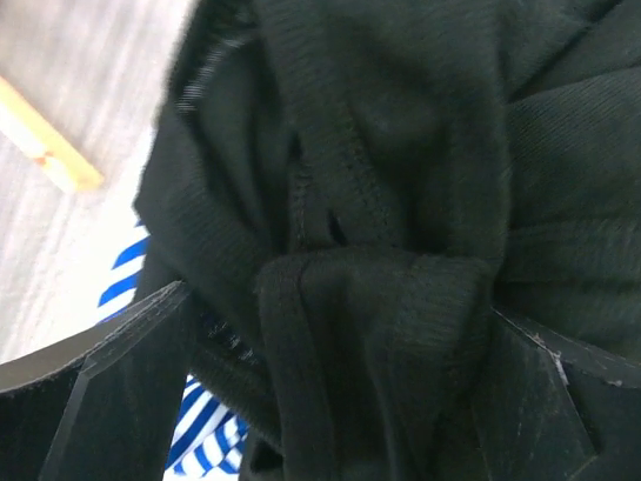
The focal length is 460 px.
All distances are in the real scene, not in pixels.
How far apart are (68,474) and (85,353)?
0.071ft

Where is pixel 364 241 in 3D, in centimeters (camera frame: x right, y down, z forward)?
(1.1, 0.0, 11.4)

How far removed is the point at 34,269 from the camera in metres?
0.356

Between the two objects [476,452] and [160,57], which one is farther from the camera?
[160,57]

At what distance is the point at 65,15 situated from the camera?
30.3cm

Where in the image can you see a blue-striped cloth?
(211, 443)

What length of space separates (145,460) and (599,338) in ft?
0.357

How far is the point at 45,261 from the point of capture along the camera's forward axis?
351mm

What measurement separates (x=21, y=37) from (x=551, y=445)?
15.00 inches

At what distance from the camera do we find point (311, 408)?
11.6cm

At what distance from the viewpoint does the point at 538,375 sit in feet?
0.293

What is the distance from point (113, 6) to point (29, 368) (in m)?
0.281

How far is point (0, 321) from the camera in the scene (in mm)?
378

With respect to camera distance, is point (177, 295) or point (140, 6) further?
point (140, 6)

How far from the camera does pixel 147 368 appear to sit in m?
0.109

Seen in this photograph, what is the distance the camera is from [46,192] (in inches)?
13.27

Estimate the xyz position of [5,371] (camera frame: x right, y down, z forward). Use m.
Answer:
(-0.054, 0.023, 0.081)

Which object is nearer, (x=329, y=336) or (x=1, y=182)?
(x=329, y=336)
